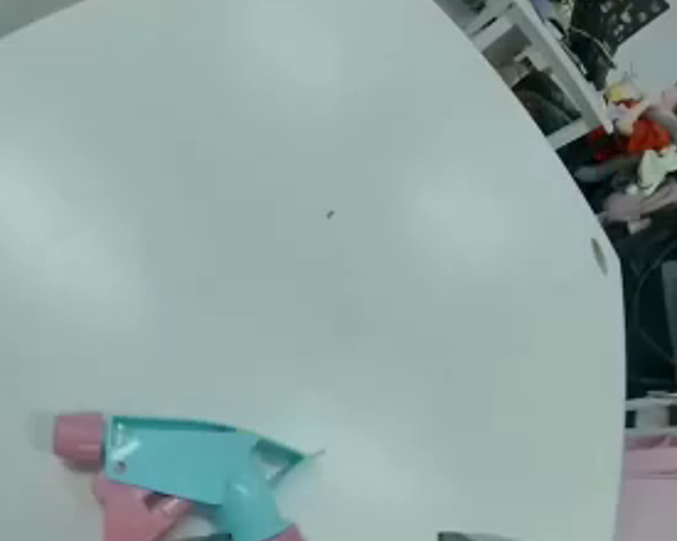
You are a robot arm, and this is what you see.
nearer of the spot at x=185, y=180 and the spot at x=281, y=55: The spot at x=185, y=180.
the spot at x=478, y=370 observed depth: 0.24 m.
the spot at x=397, y=195 depth estimate: 0.26 m.
viewer distance to the spot at x=596, y=515: 0.28 m.
nearest to cam (the spot at x=94, y=340|the spot at x=648, y=129): The spot at x=94, y=340.
the spot at x=397, y=195 ↔ the spot at x=281, y=55 distance: 0.12 m.
point-to-point distance the spot at x=596, y=515–the spot at x=185, y=180: 0.46 m.
